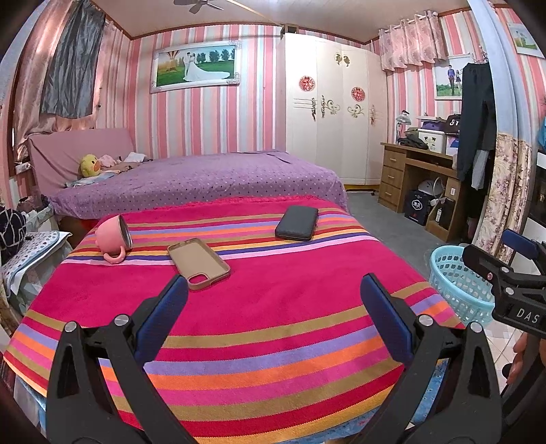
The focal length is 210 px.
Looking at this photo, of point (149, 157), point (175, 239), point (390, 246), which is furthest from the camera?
point (149, 157)

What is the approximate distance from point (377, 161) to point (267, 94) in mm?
1862

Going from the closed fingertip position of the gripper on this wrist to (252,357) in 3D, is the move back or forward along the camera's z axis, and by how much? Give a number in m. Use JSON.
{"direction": "forward", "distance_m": 0.057}

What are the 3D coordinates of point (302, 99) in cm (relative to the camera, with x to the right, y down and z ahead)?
(35.8, -142.0, 225.0)

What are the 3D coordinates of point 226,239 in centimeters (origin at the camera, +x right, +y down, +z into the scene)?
(-9.5, 4.5, 42.4)

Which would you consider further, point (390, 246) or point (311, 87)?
point (311, 87)

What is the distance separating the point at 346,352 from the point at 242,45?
11.238ft

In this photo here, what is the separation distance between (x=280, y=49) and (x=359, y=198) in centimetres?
227.2

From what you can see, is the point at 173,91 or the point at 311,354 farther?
the point at 173,91

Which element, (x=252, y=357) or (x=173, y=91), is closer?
(x=252, y=357)

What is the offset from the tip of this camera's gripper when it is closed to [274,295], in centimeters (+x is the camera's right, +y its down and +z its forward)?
(0.3, 7.3, 14.8)

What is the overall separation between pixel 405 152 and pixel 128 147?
346.5 cm

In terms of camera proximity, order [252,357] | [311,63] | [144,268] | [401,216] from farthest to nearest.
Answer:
[311,63] > [401,216] > [144,268] > [252,357]

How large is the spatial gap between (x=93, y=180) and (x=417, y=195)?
9.797 feet

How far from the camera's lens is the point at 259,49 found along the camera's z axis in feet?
7.778

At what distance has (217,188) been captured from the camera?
1098 mm

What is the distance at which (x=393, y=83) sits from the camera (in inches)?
88.15

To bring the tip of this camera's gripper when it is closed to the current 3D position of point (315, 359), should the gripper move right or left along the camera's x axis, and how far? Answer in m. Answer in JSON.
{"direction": "right", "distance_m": 0.045}

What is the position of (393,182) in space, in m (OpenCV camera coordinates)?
(1.338, -0.382, 2.045)

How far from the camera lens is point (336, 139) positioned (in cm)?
250.7

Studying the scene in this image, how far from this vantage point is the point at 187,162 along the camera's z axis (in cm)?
183.7

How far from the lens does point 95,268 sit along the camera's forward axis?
0.293 meters

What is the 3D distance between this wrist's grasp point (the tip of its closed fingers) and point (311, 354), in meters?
0.133

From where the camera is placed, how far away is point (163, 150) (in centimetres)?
267.0

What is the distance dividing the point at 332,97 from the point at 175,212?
2550 millimetres

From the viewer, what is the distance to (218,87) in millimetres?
2503

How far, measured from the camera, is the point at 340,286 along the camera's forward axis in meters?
0.293
